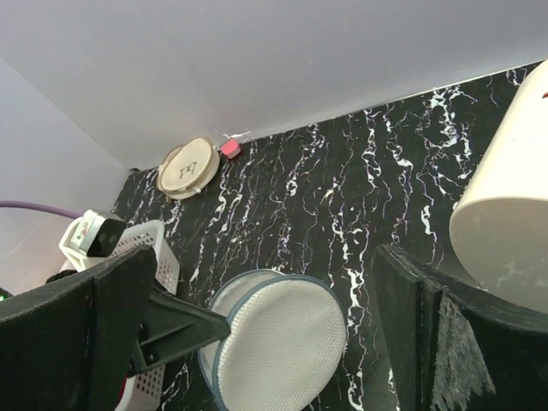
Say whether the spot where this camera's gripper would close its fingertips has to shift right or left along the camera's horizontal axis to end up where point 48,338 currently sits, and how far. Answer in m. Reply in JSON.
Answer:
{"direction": "left", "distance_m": 0.043}

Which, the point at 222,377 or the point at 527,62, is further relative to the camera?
the point at 527,62

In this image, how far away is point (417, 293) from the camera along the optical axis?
102 millimetres

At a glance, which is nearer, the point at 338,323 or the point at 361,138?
the point at 338,323

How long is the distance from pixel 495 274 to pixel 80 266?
40.0cm

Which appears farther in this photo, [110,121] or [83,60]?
[110,121]

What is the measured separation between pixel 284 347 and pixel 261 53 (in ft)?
1.927

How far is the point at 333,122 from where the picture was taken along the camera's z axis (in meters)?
0.794

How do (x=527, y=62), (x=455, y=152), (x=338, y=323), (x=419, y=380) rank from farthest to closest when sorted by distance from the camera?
(x=527, y=62) → (x=455, y=152) → (x=338, y=323) → (x=419, y=380)

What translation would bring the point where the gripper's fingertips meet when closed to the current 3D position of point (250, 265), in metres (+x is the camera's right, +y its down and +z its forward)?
(-0.037, 0.087, 0.510)

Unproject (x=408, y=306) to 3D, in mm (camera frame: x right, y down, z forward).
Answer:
(40, 30, 108)

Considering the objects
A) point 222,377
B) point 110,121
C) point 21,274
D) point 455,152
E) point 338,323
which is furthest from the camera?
point 110,121

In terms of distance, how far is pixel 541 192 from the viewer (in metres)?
0.243

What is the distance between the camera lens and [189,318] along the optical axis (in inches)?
13.26

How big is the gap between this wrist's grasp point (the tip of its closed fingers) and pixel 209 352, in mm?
233

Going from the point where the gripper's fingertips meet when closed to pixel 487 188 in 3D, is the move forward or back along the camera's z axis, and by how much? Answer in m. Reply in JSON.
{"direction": "forward", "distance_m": 0.136}

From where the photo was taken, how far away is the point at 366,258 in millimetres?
557

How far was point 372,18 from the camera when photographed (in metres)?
0.651

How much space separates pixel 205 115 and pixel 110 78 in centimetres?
22.9

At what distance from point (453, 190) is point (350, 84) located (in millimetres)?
327

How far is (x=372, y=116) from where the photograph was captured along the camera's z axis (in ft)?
2.448

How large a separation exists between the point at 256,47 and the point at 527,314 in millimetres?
750

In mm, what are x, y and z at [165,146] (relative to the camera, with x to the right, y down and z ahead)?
(-294, -160, 1019)

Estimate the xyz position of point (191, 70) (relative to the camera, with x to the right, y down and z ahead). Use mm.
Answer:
(-179, -292, 811)

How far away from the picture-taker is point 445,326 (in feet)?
0.282

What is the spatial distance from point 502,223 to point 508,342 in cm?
26.7

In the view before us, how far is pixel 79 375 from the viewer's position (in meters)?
0.091
